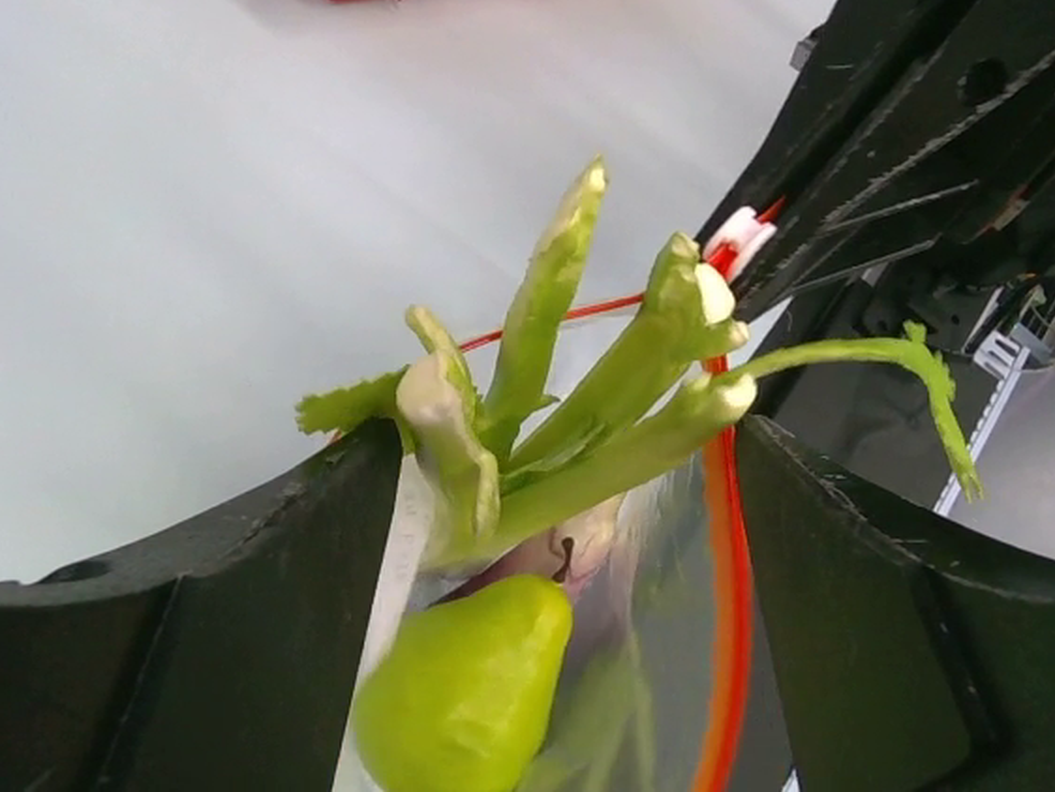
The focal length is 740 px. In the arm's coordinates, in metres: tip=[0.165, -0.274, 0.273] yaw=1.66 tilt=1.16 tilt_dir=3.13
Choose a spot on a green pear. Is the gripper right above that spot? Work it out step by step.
Green pear: at (451, 712)
Going straight down, the gripper lands at: (458, 498)
Gap right in the image ≈ -0.011 m
Gap up in the image ≈ -0.077 m
Image right, in the arm's axes = (cos(yaw), sin(yaw)) = (cos(1.66), sin(1.66)) = (-0.089, 0.996)
Image up, in the arm's axes = (-sin(yaw), cos(yaw)) = (-0.996, -0.089)
Move = gap right * image right + gap up * image up = -0.011 * (-0.089, 0.996) + (-0.077) * (-0.996, -0.089) = (0.078, -0.004) m
Goal = tip + move = (0.165, -0.274) + (0.078, -0.004) = (0.243, -0.278) m
Distance to move = sqrt(0.078^2 + (-0.004)^2) = 0.078 m
Lined up (within 0.02 m)? 0.078 >= 0.02, so no
